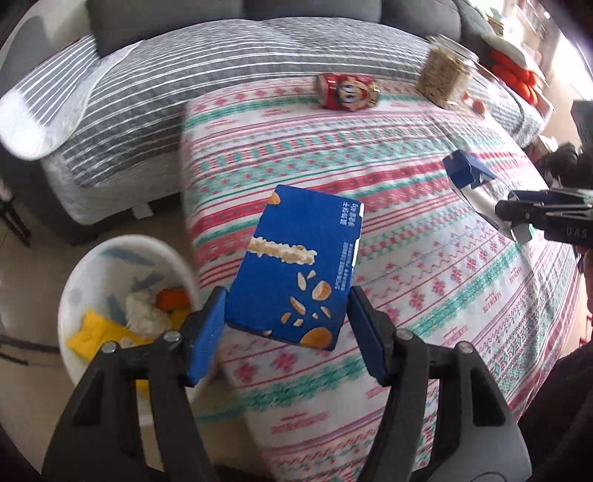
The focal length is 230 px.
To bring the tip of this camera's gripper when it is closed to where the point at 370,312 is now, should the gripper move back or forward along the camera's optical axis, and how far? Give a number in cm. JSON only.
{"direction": "back", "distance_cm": 4.2}

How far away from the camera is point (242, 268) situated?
0.117m

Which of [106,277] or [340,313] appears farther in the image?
[106,277]

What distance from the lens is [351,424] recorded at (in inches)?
4.39

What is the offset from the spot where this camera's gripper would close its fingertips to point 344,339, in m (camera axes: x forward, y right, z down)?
(0.014, 0.041, 0.040)

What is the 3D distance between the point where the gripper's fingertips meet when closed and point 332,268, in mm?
33

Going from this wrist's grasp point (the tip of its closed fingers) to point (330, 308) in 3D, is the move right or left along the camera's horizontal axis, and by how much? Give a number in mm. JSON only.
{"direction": "right", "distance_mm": 21}

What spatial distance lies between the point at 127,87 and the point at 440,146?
19.77 inches

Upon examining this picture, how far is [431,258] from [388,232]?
0.049m

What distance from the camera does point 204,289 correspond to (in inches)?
6.60

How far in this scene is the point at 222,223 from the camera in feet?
0.612

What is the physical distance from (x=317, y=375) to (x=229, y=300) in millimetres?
83

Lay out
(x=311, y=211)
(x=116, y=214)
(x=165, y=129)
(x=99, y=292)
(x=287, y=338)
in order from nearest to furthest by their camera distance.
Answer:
(x=287, y=338) → (x=311, y=211) → (x=99, y=292) → (x=165, y=129) → (x=116, y=214)

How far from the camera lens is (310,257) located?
0.119 m

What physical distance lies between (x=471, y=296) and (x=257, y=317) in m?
0.198

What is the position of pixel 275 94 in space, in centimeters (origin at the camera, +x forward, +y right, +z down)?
(27.8, -1.6, -19.4)

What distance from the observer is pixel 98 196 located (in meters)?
0.355

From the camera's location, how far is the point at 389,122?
274 mm

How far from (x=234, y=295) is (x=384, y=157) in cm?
22.1

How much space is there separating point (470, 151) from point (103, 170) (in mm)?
647

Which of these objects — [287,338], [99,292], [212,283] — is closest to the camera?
[287,338]

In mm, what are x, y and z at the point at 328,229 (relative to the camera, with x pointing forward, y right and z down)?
(126, 23, -2)

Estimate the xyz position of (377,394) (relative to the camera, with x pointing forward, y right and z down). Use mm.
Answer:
(123, 65, 115)

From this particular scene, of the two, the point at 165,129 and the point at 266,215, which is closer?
the point at 266,215

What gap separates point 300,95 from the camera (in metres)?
0.286

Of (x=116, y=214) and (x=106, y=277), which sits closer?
(x=106, y=277)

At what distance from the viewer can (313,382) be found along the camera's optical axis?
0.425ft
